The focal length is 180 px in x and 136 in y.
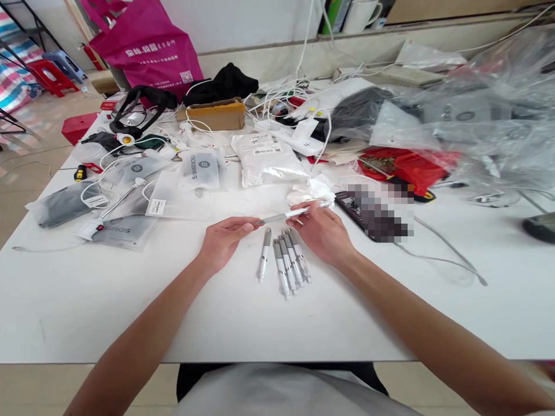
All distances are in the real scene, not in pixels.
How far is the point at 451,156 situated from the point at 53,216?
3.048 feet

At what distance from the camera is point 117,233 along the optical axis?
0.316 metres

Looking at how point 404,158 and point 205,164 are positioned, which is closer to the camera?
point 205,164

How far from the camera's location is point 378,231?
1.548 ft

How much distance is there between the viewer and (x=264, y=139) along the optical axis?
20.57 inches

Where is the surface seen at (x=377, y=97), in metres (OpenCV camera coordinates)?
(0.234, -0.362, 0.536)

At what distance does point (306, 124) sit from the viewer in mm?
528

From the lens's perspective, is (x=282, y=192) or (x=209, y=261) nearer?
(x=209, y=261)

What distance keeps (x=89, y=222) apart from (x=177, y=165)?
0.297 m

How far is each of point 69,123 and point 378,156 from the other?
192.0 centimetres

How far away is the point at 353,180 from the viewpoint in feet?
1.723

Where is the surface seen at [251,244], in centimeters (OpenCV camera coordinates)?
(-5.7, 10.4, 38.5)

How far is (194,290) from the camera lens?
281 millimetres

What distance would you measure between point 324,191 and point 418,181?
192 mm

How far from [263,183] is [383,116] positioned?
0.381 meters

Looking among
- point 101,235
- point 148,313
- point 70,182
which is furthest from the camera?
point 70,182

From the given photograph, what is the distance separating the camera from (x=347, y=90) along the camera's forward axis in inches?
24.40

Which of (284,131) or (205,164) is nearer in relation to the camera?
(205,164)

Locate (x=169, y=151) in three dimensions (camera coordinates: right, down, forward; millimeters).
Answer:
(-326, -231, 491)

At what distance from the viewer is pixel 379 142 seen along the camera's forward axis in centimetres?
51.8

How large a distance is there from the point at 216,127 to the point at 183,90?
0.252 metres

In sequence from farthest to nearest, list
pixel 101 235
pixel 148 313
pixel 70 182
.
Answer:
pixel 70 182
pixel 101 235
pixel 148 313

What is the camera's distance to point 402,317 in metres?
0.314
